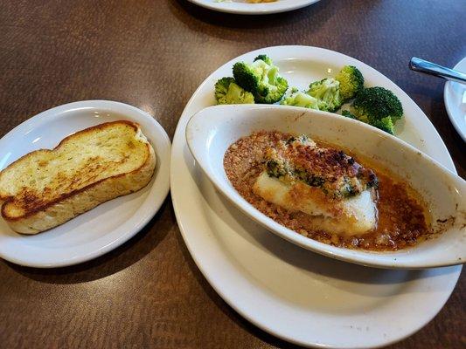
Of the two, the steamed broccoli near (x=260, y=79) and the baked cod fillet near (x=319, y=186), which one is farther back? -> The steamed broccoli.
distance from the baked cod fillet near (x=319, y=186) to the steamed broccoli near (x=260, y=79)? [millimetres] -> 140 mm.
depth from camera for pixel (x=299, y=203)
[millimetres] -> 354 mm.
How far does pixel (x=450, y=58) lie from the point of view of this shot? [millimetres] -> 560 mm.
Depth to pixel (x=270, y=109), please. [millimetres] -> 389 mm.
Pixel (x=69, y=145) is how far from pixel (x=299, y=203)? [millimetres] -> 220 mm.
